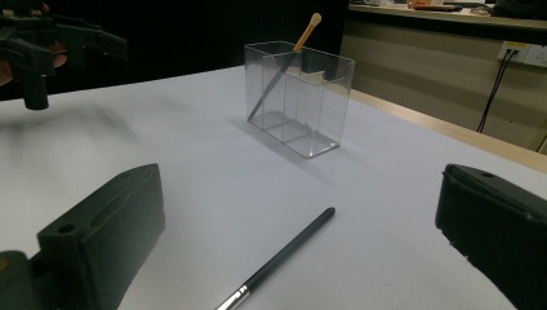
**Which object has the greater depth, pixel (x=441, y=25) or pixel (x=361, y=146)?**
pixel (x=441, y=25)

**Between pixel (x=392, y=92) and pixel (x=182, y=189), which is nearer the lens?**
pixel (x=182, y=189)

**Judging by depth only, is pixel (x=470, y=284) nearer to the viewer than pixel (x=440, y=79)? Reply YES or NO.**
YES

